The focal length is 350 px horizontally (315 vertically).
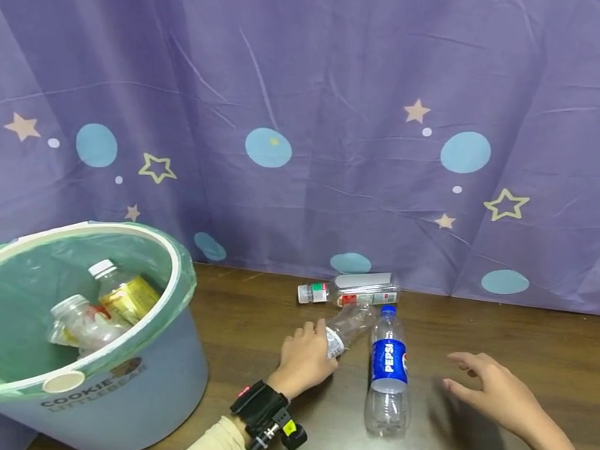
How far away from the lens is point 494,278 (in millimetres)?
647

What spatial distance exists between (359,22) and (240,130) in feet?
0.756

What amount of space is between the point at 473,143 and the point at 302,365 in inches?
17.02

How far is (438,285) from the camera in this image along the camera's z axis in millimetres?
725

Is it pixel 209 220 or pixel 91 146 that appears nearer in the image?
pixel 91 146

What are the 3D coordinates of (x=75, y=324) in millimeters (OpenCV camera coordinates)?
(-310, 153, 517)

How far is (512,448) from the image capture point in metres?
0.476

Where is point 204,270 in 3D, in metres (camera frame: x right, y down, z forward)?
(-0.215, 0.114, 0.819)

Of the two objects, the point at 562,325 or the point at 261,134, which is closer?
the point at 261,134

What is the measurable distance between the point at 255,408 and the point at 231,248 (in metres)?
0.419

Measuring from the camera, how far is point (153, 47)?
1.683 ft

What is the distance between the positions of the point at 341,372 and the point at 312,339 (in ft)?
0.407

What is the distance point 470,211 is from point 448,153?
0.128 metres

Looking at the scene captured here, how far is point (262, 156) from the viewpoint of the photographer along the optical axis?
1.886 feet

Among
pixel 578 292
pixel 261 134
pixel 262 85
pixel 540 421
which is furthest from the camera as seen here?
pixel 578 292

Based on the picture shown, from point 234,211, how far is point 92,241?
0.791ft

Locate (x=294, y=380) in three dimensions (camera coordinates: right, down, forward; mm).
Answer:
(-8, 225, 453)

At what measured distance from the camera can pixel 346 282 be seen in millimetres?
746

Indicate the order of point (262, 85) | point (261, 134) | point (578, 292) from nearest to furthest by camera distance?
point (262, 85)
point (261, 134)
point (578, 292)

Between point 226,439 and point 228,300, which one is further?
point 228,300

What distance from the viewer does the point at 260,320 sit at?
694 millimetres

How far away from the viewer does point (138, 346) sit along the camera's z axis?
0.376 metres

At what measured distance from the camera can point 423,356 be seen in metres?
0.606
